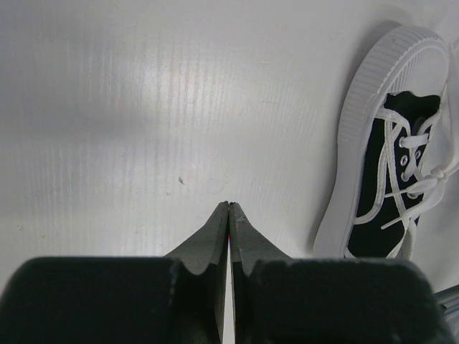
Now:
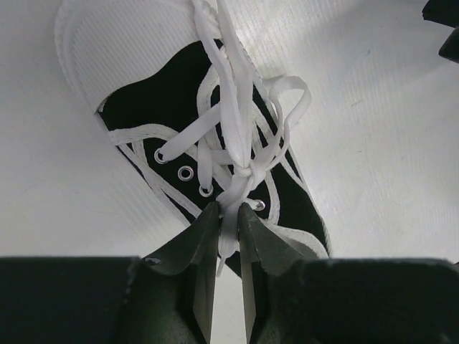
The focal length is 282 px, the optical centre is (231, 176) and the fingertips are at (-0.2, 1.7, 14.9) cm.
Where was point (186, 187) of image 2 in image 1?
[398, 168]
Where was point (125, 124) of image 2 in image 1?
[401, 112]
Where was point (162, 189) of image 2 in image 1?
[387, 162]
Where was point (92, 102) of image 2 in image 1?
[393, 87]
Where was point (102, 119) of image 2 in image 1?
[386, 99]
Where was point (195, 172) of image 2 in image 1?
[407, 163]
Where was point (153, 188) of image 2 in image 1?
[385, 158]
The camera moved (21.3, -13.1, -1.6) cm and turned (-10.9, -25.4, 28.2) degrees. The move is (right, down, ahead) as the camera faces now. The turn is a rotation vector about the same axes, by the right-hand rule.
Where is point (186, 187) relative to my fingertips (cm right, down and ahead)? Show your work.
In image 1: (398, 168)
Lens distortion: small
Corrected for the turn = (398, 168) rotated by (10.9, 25.4, -28.2) degrees = (604, -75)
Disparity in x = 604 − 186 = 418 px
Pixels from centre = 604 − 231 = 373 px
Depth = (focal length × move right − pixels from centre × move ahead) / disparity = (282 × 21.3 − 373 × (-1.6)) / 418 = (6006.6 − (-596.8)) / 418 = 6603.4 / 418 = 15.8 cm
Right of the camera = (x − centre x) × depth / focal length = (186 − 231) × 15.8 / 282 = -2.5 cm
Down from the camera = (y − centre y) × depth / focal length = (187 − 176) × 15.8 / 282 = 0.6 cm
Offset = (right, down, depth) − fingertips = (-2.5, 0.6, 15.8) − (-0.2, 1.7, 14.9) = (-2.3, -1.1, 0.9) cm
Between the fingers? maybe
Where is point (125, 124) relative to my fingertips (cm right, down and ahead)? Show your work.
In image 1: (401, 112)
Lens distortion: small
Corrected for the turn = (401, 112) rotated by (10.9, 25.4, -28.2) degrees = (574, -166)
Disparity in x = 574 − 125 = 449 px
Pixels from centre = 574 − 231 = 343 px
Depth = (focal length × move right − pixels from centre × move ahead) / disparity = (282 × 21.3 − 343 × (-1.6)) / 449 = (6006.6 − (-548.8)) / 449 = 6555.4 / 449 = 14.6 cm
Right of the camera = (x − centre x) × depth / focal length = (125 − 231) × 14.6 / 282 = -5.5 cm
Down from the camera = (y − centre y) × depth / focal length = (124 − 176) × 14.6 / 282 = -2.7 cm
Offset = (right, down, depth) − fingertips = (-5.5, -2.7, 14.6) − (-0.2, 1.7, 14.9) = (-5.3, -4.4, -0.3) cm
Between the fingers? no
